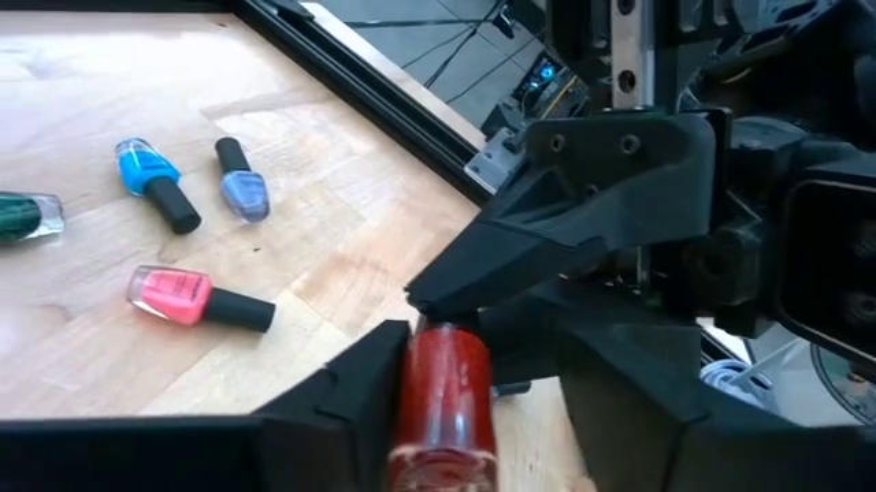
On which side should I place a label so it stays clear of the red nail polish bottle seen at column 174, row 293, left or right?
right
If the left and right halves of the photo were swapped, would the blue nail polish bottle seen at column 244, row 189 end up in the right half?
yes
In standard image coordinates, is the x value of the blue nail polish bottle seen at column 244, row 189 less than half the image width?
yes
